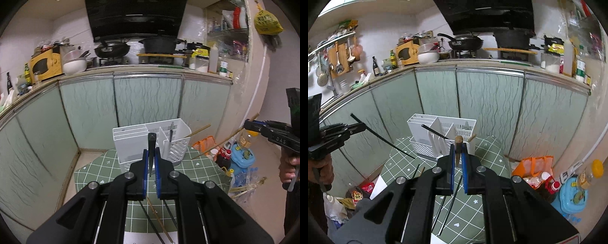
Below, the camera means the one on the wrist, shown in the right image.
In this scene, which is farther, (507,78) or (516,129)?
(516,129)

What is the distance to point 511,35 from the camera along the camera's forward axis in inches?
23.07

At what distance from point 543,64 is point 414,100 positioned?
44.15 inches

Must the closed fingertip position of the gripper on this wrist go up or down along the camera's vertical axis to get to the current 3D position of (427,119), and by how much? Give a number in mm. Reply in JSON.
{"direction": "up", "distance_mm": 40}

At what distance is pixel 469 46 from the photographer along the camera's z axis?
2.679ft

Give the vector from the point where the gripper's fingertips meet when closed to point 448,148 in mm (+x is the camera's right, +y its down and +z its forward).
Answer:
(-26, 56, 234)

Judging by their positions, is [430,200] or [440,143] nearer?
[430,200]

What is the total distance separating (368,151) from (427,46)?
1.009 m

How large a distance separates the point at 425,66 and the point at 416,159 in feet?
2.425

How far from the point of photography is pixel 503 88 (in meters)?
0.629

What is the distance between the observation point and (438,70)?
0.816 metres

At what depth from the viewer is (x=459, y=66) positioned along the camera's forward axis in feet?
2.355

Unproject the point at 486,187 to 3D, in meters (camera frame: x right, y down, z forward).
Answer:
(0.019, 0.043, 0.062)

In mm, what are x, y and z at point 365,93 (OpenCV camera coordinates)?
(-662, -191, 632)

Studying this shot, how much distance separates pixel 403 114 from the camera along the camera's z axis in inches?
38.97

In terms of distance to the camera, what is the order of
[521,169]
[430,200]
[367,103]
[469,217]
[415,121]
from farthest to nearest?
[367,103] → [521,169] → [415,121] → [469,217] → [430,200]

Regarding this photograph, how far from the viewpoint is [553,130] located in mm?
532

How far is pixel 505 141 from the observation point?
2.657 ft

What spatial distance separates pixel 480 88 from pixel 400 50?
46.01 inches

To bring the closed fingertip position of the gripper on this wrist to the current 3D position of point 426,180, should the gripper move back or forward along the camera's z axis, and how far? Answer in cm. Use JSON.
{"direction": "back", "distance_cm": 6.2}

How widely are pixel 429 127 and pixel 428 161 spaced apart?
0.188 meters

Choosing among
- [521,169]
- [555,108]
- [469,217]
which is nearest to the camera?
[469,217]

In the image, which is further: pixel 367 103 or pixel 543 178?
pixel 367 103

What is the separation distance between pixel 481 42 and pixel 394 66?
1.076 meters

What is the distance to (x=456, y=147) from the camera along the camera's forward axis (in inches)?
4.62

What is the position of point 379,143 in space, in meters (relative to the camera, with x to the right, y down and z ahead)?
(-0.667, 0.201, 0.816)

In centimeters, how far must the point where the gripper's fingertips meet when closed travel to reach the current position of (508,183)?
7.2
